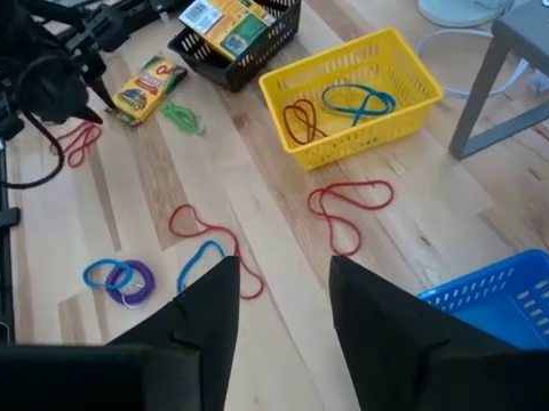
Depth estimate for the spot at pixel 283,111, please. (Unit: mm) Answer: approximately 434 mm
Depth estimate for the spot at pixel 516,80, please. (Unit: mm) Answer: approximately 406 mm
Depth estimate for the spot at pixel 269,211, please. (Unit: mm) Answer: approximately 392 mm
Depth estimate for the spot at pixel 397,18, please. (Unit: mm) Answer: approximately 485 mm
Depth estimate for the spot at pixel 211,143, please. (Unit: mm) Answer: approximately 453 mm
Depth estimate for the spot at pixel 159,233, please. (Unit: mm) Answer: approximately 408 mm
